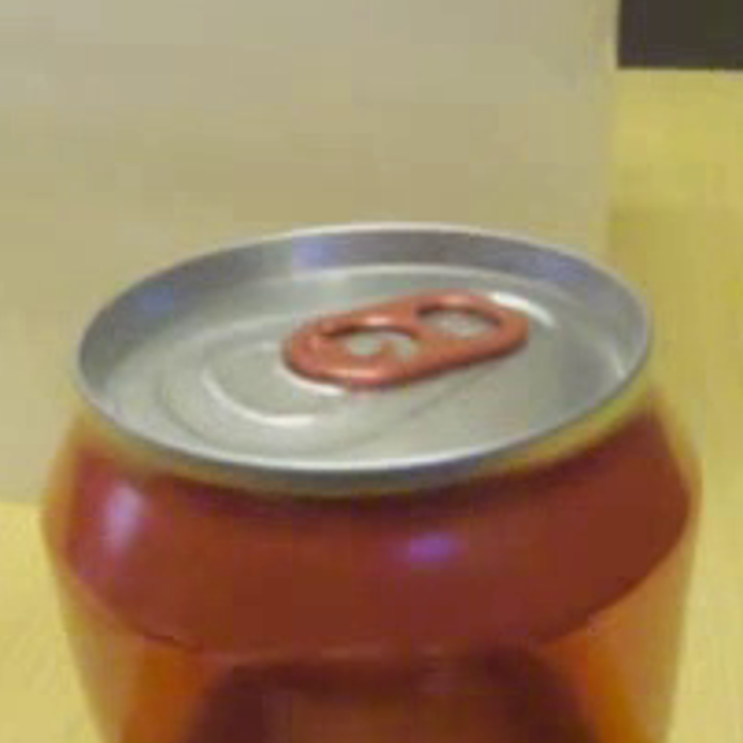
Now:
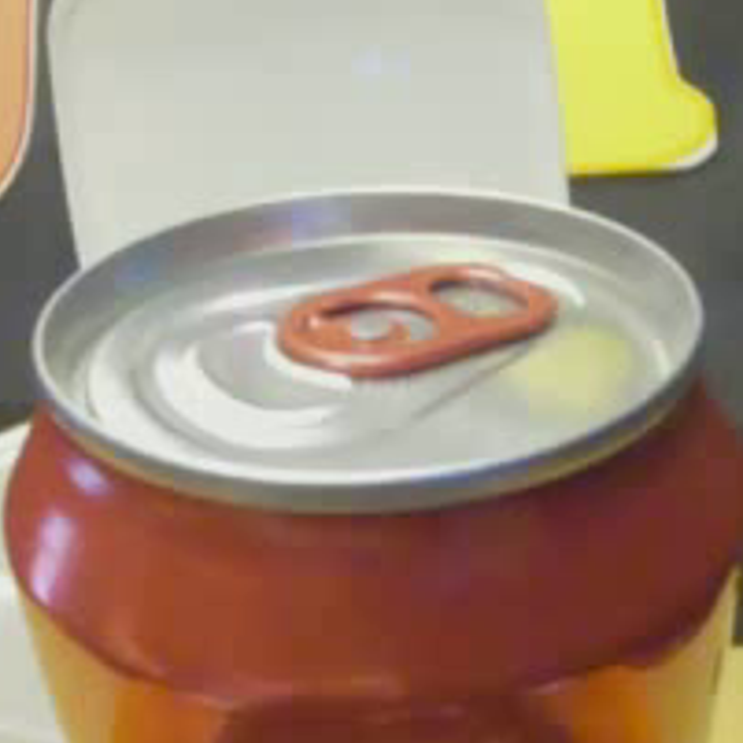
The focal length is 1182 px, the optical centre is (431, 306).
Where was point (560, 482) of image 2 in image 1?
on the gripper
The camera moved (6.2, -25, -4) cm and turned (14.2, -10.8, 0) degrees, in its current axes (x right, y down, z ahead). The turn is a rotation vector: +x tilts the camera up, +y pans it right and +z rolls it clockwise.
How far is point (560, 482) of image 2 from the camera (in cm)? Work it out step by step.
Match in image 1: it moves with the camera, so can't triangulate
Estimated depth: about 8.3 cm
